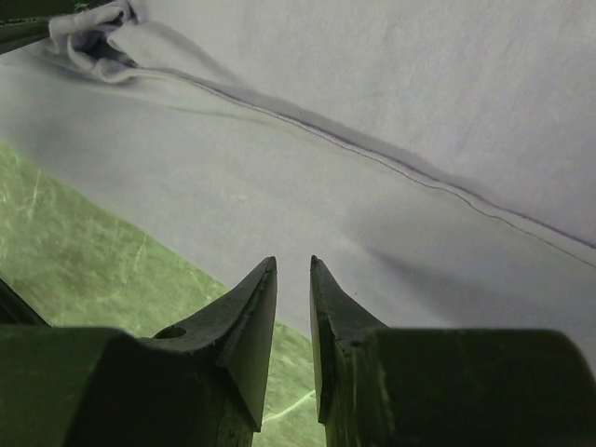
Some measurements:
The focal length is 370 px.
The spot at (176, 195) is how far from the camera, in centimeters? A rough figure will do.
about 23 centimeters
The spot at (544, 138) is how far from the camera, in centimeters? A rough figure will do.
about 13 centimeters
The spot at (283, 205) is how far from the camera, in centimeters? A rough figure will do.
about 19 centimeters
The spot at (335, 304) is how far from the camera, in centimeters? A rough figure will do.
about 9 centimeters
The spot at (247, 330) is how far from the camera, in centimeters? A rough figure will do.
about 9 centimeters
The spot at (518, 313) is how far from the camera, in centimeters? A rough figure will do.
about 15 centimeters
